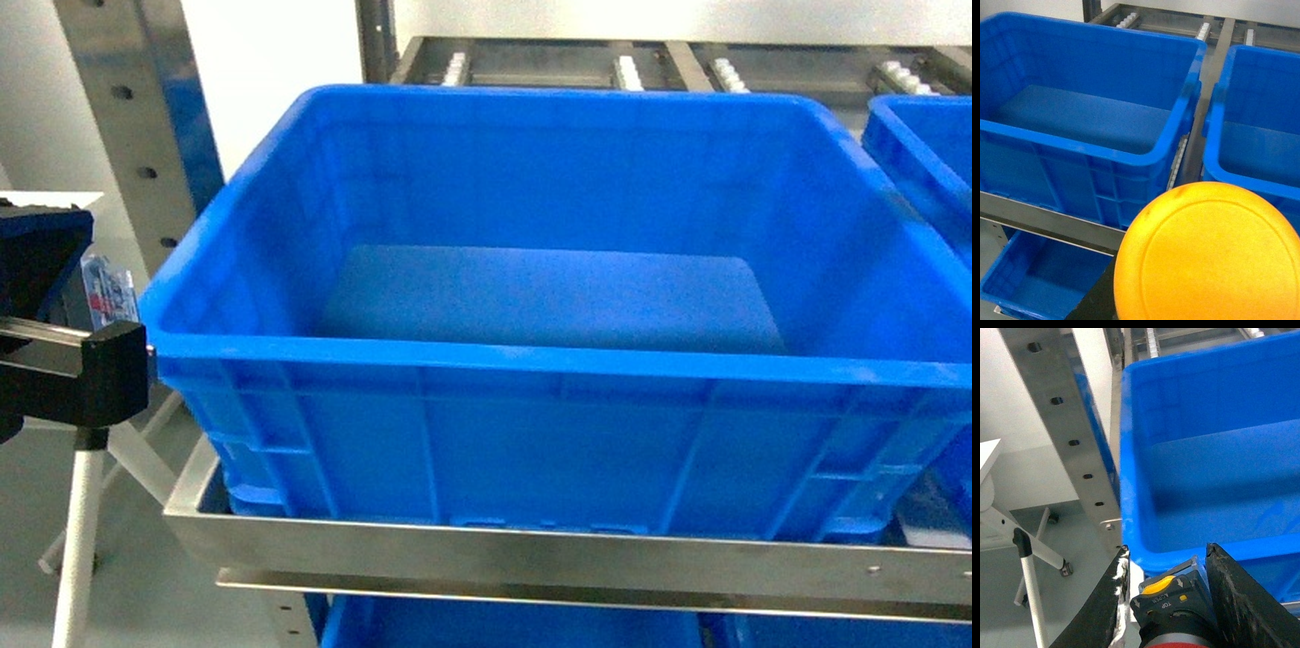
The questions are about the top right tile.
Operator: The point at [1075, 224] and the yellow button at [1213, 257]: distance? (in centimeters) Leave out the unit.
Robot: 34.9
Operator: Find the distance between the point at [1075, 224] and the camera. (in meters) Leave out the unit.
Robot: 0.392
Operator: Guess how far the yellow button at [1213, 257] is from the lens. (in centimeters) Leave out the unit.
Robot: 6.9
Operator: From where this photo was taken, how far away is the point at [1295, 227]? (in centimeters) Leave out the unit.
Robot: 26.3
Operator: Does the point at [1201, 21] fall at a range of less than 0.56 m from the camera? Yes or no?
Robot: No
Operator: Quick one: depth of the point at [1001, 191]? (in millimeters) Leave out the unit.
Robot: 415
